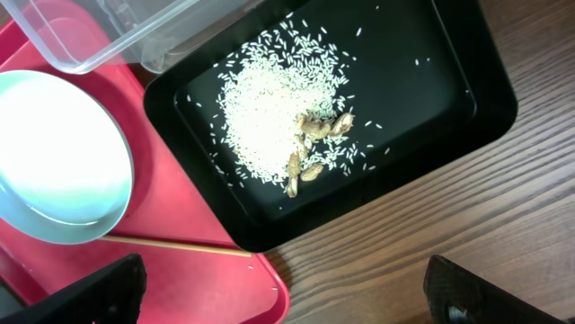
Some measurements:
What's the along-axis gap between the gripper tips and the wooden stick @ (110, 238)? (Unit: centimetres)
roughly 19.8 centimetres
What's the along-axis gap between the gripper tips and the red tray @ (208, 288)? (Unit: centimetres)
roughly 18.3 centimetres
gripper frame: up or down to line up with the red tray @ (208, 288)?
down
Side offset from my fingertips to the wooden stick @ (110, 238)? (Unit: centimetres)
20.5 centimetres left
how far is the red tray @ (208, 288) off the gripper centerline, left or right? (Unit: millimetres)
93 millimetres left
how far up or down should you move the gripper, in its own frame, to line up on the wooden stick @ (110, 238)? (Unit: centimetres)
15.1 centimetres down
